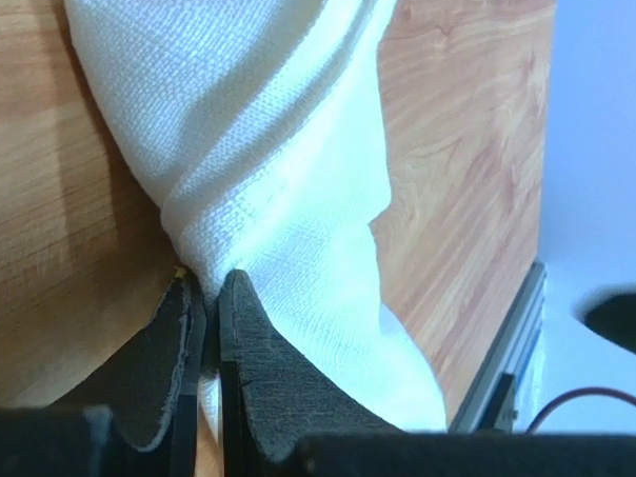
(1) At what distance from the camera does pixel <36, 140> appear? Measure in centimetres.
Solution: Maybe 11.5 centimetres.
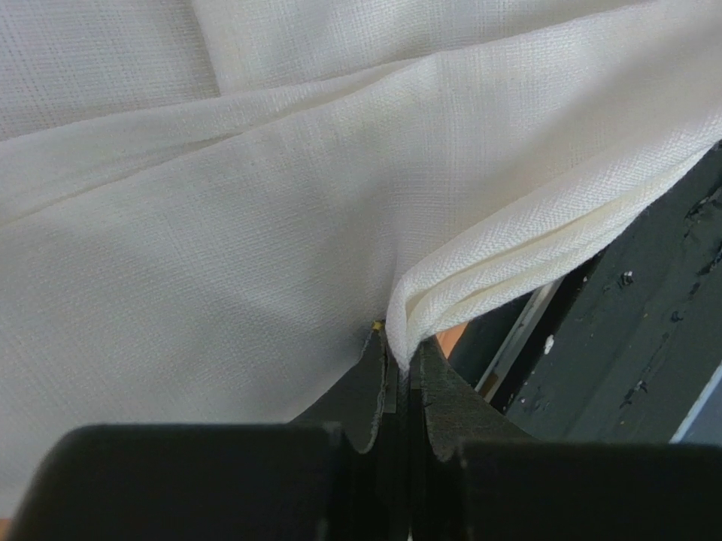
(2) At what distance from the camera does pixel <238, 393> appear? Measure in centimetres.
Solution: Maybe 14.5 centimetres.
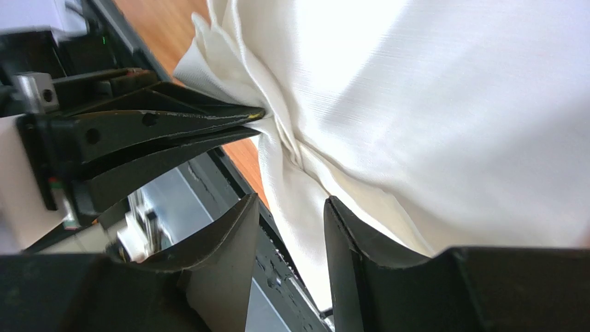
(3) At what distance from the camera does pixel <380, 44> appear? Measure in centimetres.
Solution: Maybe 14.4 centimetres.
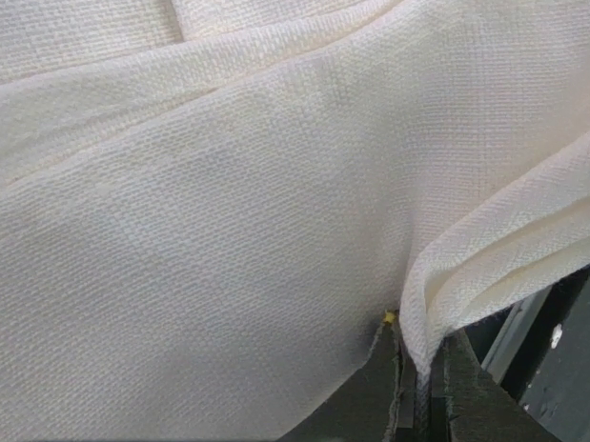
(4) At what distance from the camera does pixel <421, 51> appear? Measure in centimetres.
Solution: Maybe 12.4 centimetres.
